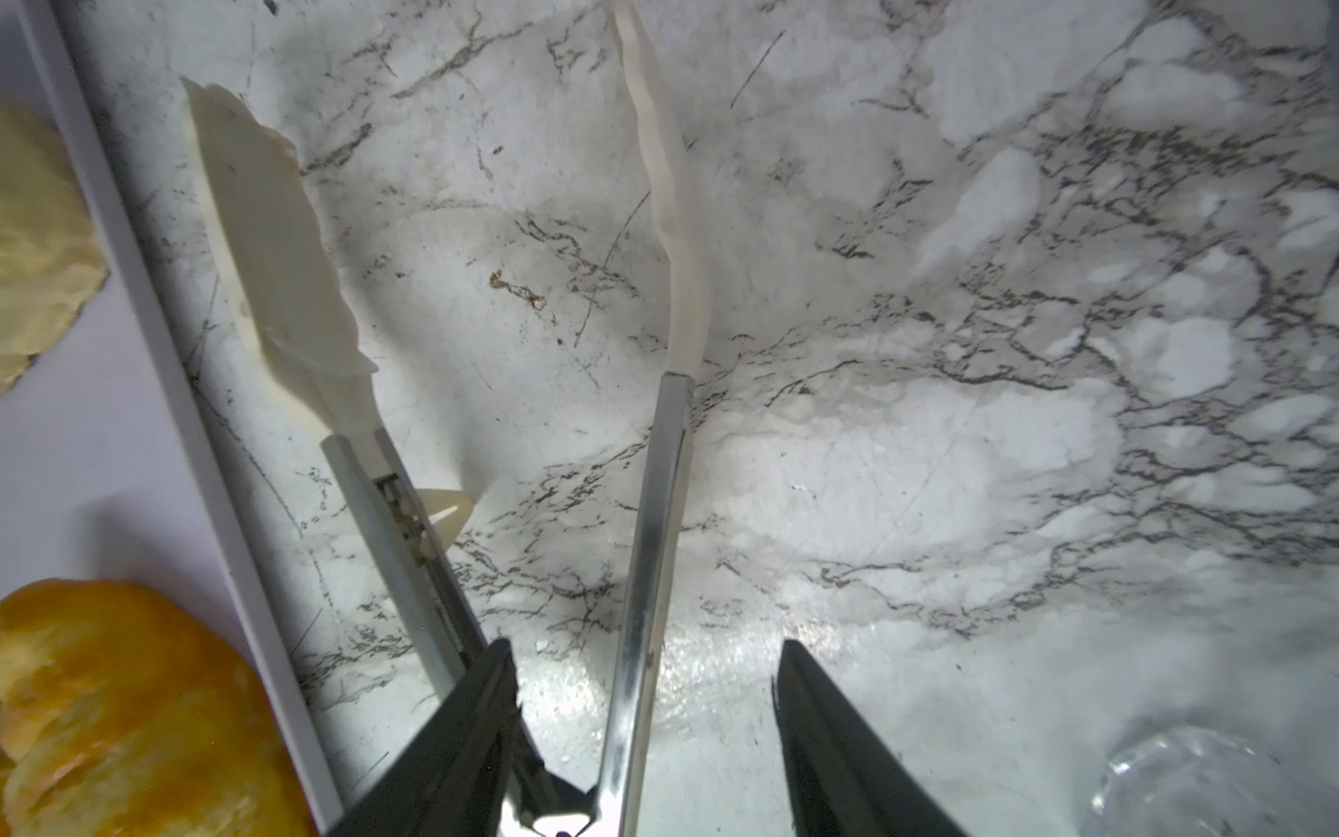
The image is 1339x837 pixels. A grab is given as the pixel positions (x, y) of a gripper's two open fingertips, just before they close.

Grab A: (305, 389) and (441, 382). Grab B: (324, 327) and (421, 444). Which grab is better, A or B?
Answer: A

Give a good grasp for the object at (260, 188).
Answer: [[317, 483], [439, 306]]

